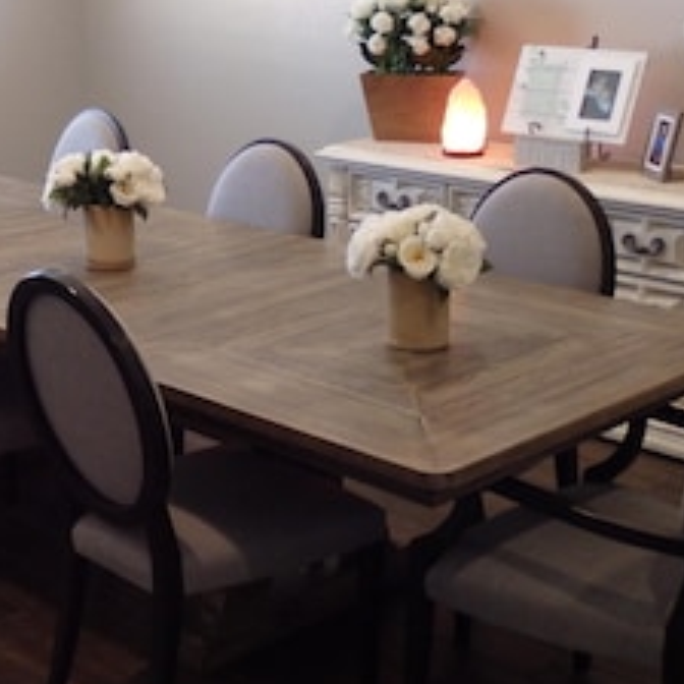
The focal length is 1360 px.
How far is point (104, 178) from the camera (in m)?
3.137
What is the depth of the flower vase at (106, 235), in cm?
320.3
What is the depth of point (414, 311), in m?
2.537
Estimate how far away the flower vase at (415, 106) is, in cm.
459.0
